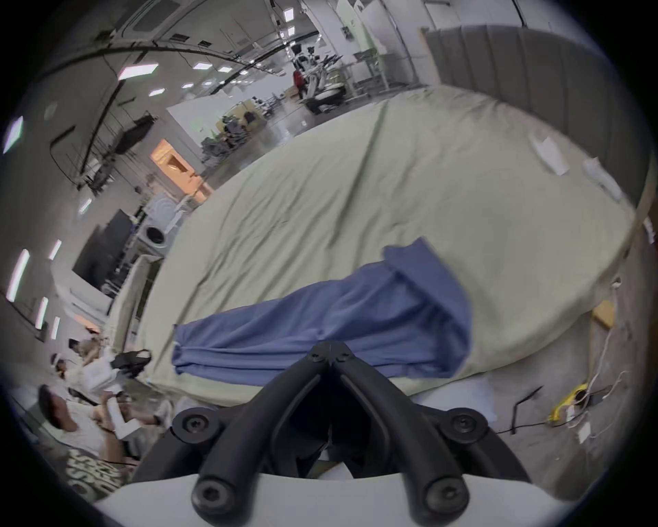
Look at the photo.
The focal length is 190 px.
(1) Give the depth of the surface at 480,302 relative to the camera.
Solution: Approximately 18.0 centimetres
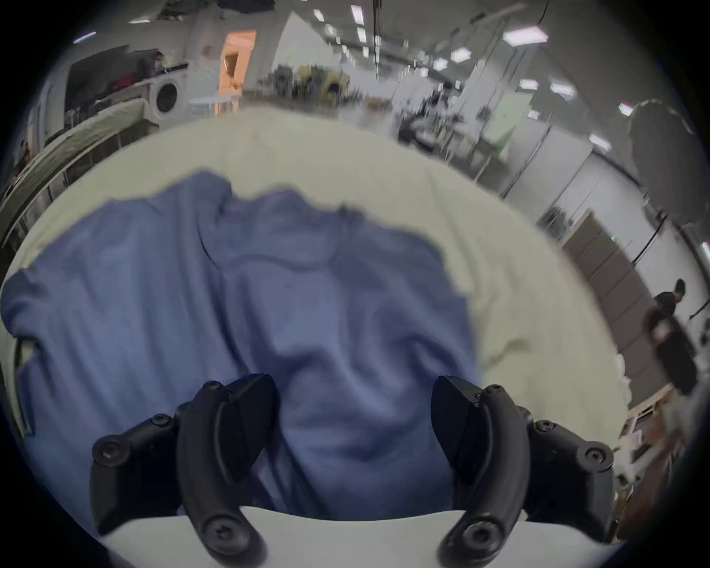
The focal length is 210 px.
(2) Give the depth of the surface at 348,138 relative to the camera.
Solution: Approximately 52.1 centimetres
